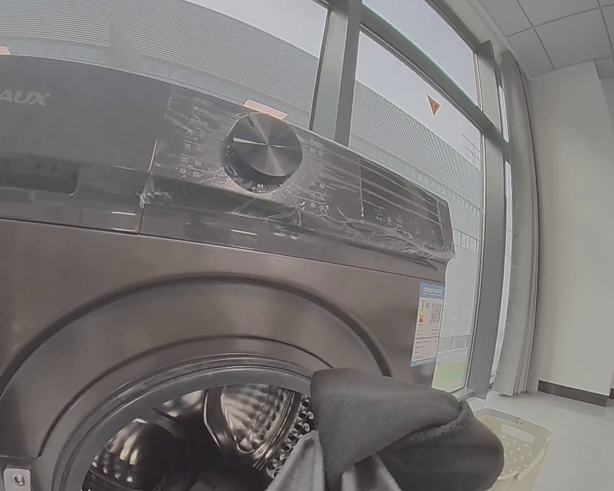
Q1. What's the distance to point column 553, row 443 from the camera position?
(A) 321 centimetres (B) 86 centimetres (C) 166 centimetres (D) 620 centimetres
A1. B

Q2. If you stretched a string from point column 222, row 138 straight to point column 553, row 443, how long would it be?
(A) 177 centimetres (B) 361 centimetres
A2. A

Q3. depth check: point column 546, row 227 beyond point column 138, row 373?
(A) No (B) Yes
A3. B

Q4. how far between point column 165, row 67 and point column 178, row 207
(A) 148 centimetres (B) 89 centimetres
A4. B

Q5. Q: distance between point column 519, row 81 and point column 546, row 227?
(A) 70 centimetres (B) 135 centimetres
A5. B

